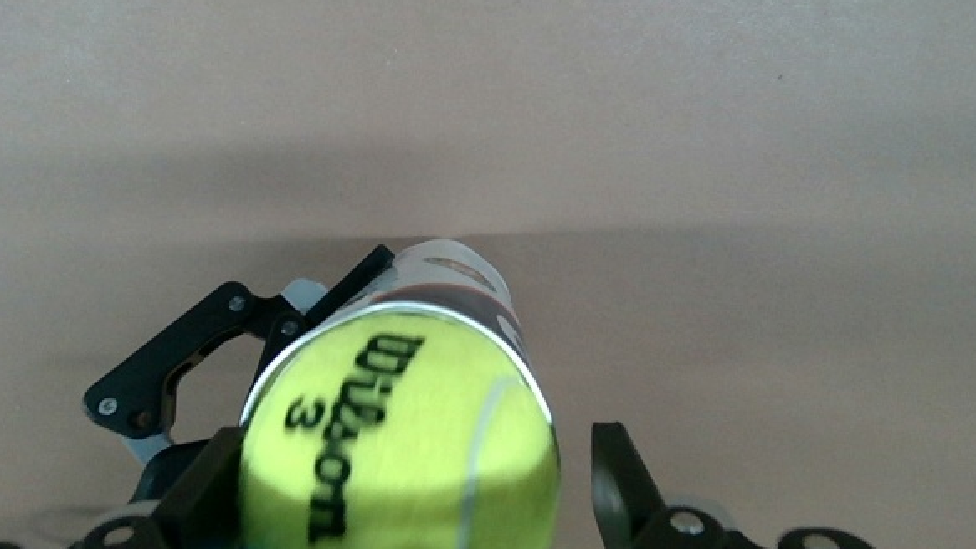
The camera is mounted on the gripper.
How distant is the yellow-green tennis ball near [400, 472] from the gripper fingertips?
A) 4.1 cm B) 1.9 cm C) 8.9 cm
A
